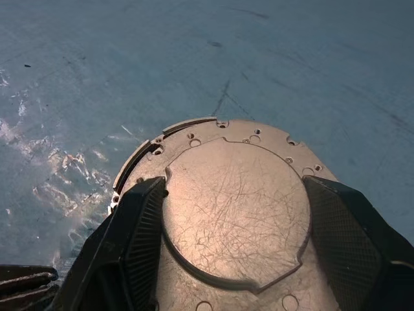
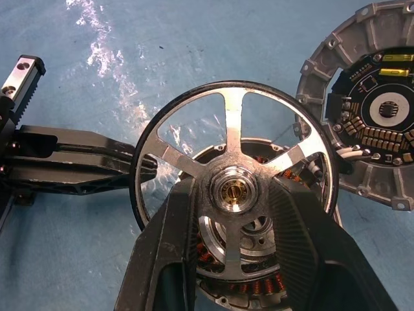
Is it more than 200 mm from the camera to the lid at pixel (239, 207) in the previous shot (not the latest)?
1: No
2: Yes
1
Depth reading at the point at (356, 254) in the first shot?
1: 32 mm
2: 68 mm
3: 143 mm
2
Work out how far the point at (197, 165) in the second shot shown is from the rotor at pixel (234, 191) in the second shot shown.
17 mm
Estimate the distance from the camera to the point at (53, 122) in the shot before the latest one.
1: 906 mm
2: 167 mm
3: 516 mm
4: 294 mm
2
